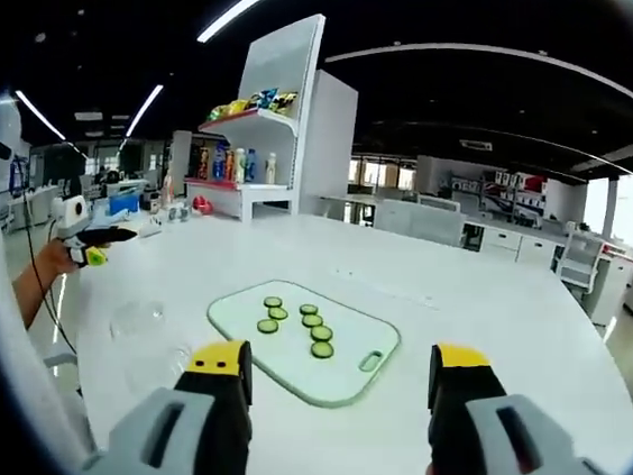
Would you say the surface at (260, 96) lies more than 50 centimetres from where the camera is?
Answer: yep
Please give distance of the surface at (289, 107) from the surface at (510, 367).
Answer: approximately 141.7 centimetres
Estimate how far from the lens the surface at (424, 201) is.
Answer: approximately 207.4 centimetres
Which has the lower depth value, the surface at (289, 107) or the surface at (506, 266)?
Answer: the surface at (506, 266)
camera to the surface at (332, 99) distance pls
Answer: approximately 293.8 centimetres
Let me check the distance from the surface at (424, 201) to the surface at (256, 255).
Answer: approximately 190.0 centimetres
